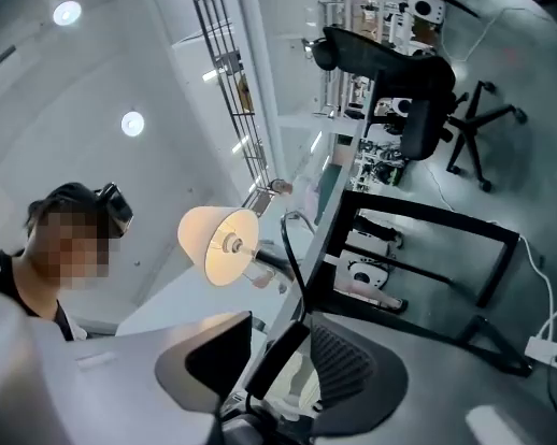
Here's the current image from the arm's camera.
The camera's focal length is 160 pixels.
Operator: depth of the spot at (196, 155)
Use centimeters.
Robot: About 492.1 cm.
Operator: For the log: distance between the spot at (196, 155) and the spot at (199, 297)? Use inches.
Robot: About 180.3 in.
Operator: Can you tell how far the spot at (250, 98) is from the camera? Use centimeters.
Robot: About 312.1 cm.
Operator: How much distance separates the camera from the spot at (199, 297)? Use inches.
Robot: About 88.8 in.
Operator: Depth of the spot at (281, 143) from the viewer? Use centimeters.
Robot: About 346.7 cm.
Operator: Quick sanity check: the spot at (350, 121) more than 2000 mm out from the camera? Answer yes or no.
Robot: Yes.
